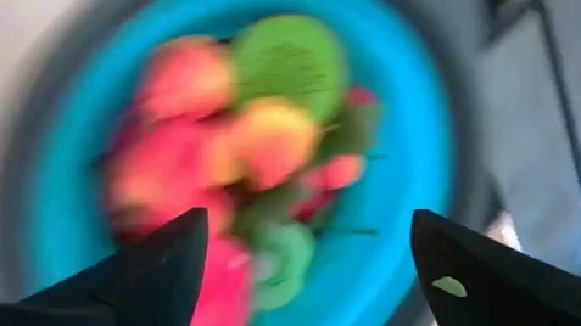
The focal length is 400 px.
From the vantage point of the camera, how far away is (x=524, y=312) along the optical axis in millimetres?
67

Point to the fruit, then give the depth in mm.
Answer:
(238,144), 135 mm

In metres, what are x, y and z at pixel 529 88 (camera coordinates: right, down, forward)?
(1.085, -0.342, 1.835)

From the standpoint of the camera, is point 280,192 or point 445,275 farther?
point 280,192

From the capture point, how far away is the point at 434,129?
0.631 ft

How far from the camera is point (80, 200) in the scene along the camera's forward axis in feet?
0.45

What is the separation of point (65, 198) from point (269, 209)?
73mm

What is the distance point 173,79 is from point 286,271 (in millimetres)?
120

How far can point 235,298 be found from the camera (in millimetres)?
145

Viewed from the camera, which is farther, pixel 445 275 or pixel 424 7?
pixel 424 7

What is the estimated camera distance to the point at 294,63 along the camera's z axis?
0.15 meters

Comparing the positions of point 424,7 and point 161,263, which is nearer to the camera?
point 161,263

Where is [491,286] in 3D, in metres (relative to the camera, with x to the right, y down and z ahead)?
(0.037, 0.023, 0.075)

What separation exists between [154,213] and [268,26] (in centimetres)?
8.0

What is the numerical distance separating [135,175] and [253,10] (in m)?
0.07

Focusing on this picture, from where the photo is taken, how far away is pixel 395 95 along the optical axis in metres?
0.19

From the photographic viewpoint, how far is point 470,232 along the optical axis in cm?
9.1

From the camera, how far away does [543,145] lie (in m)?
2.00
